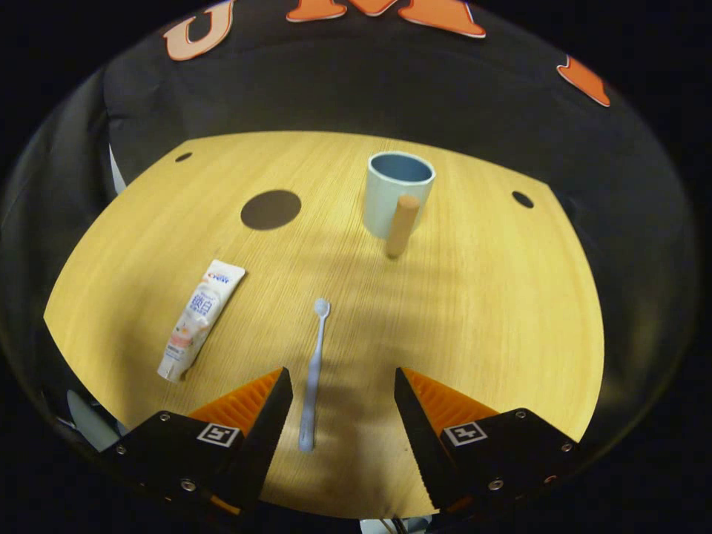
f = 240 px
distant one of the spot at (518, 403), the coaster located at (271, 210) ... The coaster located at (271, 210).
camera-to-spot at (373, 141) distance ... 47cm.
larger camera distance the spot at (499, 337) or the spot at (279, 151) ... The spot at (279, 151).
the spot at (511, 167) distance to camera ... 44cm.
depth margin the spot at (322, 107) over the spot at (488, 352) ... 21cm.
